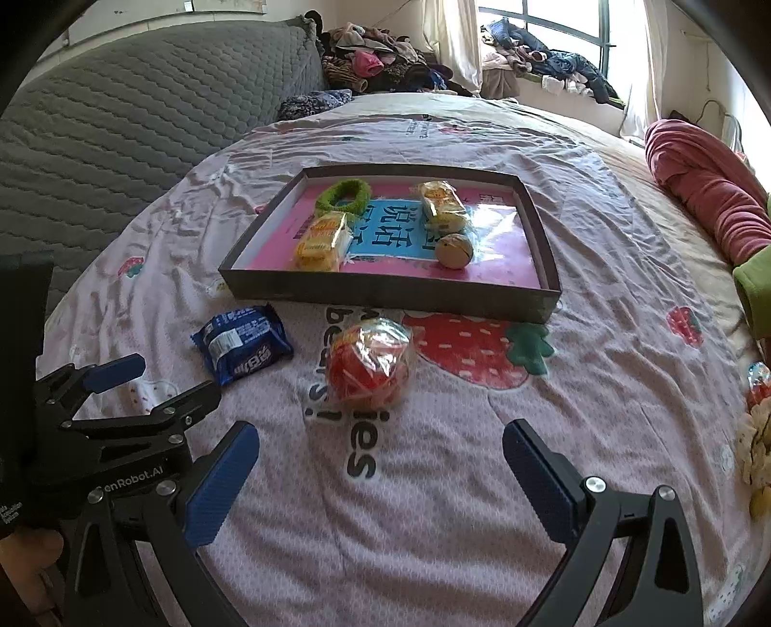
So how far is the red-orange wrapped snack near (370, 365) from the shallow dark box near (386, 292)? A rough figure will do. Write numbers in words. Ninety-eight millimetres.
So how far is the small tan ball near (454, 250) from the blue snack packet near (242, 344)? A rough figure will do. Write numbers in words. One hundred eighty-nine millimetres.
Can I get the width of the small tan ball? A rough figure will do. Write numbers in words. Thirty-four millimetres.
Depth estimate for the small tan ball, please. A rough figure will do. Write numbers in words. Two hundred forty-three millimetres.
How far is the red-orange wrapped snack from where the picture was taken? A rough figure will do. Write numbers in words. One hundred forty-nine millimetres.
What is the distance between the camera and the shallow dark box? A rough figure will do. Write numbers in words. Two hundred thirty-three millimetres.
